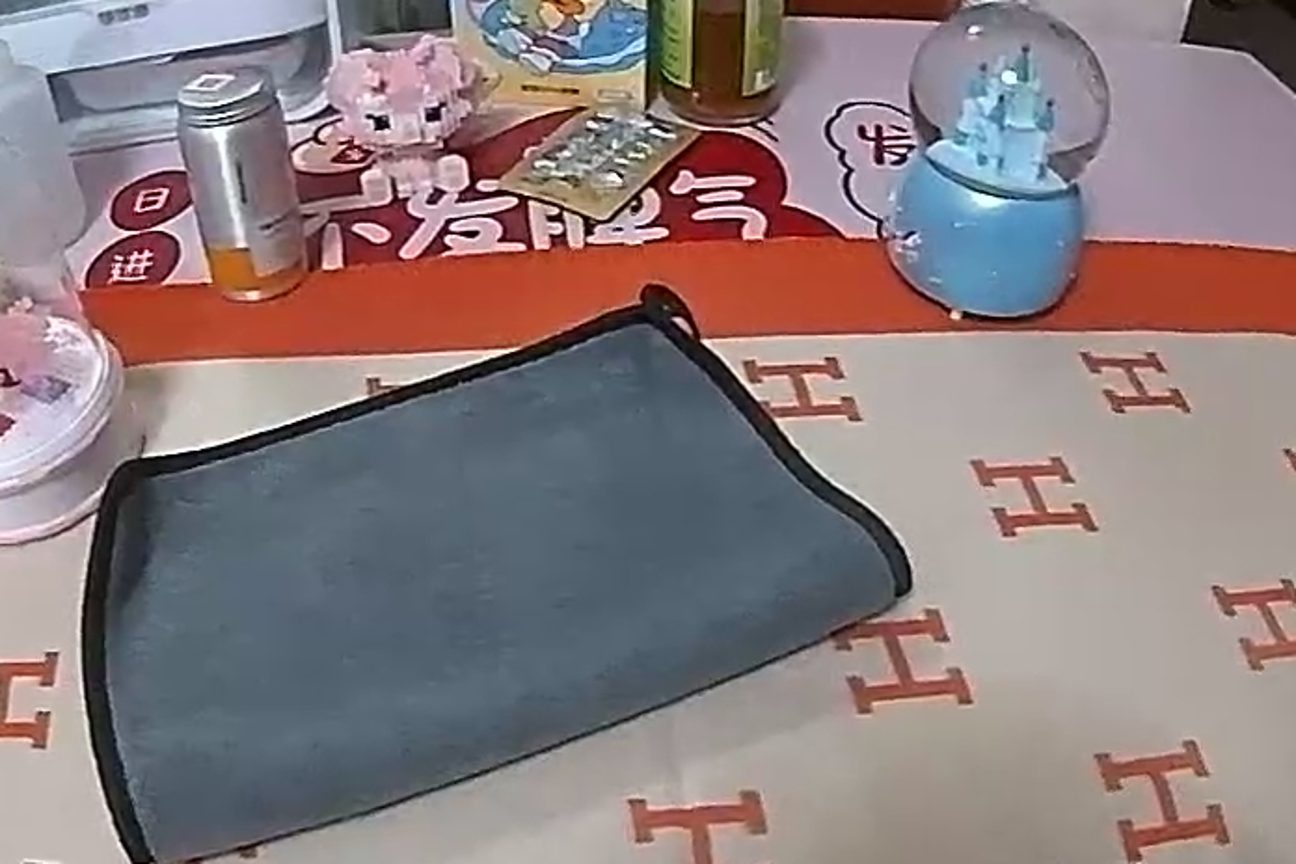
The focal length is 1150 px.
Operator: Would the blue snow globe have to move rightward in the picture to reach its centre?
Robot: No.
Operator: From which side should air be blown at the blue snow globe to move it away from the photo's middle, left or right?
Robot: Left.
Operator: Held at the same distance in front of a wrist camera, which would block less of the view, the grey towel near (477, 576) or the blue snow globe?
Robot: The blue snow globe.
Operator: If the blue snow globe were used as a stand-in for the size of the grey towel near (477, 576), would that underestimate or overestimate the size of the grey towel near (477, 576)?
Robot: Underestimate.
